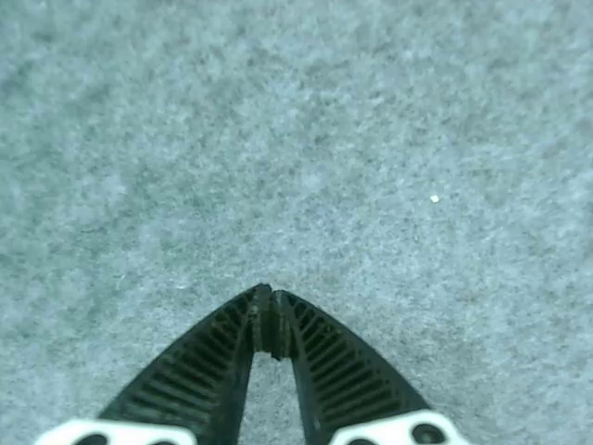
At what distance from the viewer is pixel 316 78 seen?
11.4 cm

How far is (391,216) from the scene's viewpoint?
0.414 ft

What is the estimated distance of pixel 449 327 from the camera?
0.14 meters

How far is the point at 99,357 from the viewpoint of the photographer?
0.469 ft

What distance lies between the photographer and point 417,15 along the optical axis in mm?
109

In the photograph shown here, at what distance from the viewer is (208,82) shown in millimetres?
115

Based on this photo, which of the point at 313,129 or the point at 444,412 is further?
the point at 444,412

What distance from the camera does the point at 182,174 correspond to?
123mm

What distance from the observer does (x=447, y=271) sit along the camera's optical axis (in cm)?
13.1

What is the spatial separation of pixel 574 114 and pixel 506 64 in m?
0.03

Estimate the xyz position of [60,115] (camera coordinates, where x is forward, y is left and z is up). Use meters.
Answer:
(0.118, 0.070, 0.030)

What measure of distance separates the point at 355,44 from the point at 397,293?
0.248ft

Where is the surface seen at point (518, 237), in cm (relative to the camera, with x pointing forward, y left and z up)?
(12.8, -6.4, -0.5)

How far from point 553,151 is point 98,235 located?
137mm

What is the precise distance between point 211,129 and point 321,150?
0.03 metres

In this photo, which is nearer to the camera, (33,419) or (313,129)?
(313,129)

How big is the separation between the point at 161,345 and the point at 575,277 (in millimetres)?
136

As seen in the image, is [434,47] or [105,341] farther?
[105,341]

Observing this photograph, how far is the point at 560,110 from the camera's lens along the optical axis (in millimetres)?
116

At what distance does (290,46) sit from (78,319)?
0.359 ft

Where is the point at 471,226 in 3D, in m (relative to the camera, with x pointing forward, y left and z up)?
(0.127, -0.050, -0.001)
